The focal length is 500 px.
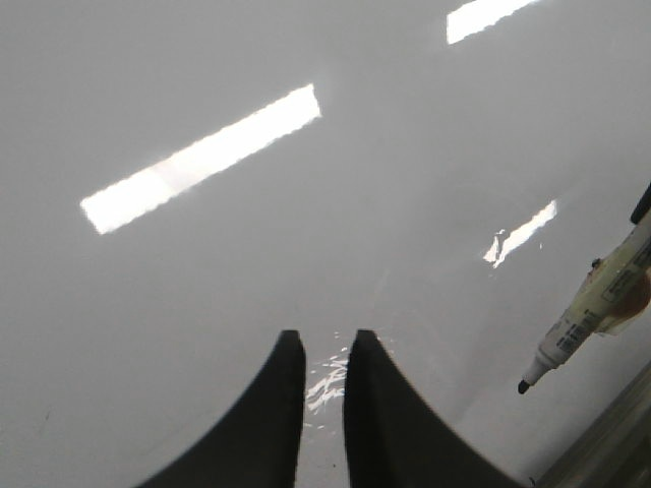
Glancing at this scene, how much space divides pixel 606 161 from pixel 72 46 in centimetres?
43.7

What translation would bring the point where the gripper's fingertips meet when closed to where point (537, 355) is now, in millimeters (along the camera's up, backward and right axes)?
(-33, -137, 106)

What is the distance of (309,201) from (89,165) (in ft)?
0.496

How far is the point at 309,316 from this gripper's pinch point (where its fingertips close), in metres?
0.210

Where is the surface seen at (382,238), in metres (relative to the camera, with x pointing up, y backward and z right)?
(-0.010, -0.358, 0.041)

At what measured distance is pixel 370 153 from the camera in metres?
0.388

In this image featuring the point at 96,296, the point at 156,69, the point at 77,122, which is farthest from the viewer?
the point at 156,69

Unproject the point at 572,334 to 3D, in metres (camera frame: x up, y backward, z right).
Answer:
(-0.053, -0.242, 0.118)

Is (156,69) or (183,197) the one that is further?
(156,69)

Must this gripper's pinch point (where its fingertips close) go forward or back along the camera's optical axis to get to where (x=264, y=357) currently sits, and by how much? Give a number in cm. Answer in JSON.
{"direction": "forward", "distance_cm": 19.2}

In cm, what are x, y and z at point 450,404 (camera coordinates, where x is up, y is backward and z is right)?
(-11.3, -31.6, 7.8)

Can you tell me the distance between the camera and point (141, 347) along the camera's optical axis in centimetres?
29.7

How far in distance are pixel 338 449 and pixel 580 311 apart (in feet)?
0.505

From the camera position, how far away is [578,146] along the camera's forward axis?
16.88 inches

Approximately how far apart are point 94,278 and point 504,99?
1.155 feet

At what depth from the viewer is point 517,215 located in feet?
1.271

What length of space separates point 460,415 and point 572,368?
89 millimetres

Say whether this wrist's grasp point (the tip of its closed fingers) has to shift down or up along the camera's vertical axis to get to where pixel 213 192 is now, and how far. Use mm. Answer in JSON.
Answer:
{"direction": "up", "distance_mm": 55}

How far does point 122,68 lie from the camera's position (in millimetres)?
380

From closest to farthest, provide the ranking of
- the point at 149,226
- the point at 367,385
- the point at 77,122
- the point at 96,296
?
the point at 367,385 → the point at 96,296 → the point at 149,226 → the point at 77,122

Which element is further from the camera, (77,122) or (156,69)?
(156,69)

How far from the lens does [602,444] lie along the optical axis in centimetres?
31.5

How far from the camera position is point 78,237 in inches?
12.54

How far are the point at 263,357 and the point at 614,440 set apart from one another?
0.739 ft

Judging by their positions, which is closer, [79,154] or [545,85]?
[79,154]

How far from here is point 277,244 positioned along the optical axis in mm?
341

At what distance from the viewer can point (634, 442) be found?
32.2cm
